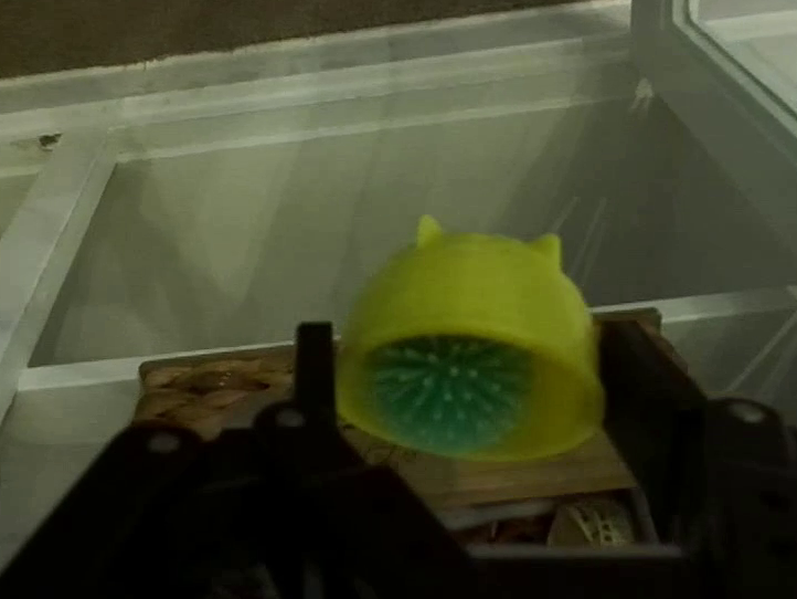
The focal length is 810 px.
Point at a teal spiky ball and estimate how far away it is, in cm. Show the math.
Position in the image: (448, 381)
Endpoints: (372, 395), (528, 395)
Size in pixels = 528 − 372 = 156 px
Physical size ≈ 3.2 cm
Depth = focal length × physical size / size in pixels = 810 × 3.2 / 156 = 16.6 cm
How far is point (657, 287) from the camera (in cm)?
74.5
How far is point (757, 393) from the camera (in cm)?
47.5
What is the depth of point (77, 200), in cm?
63.8
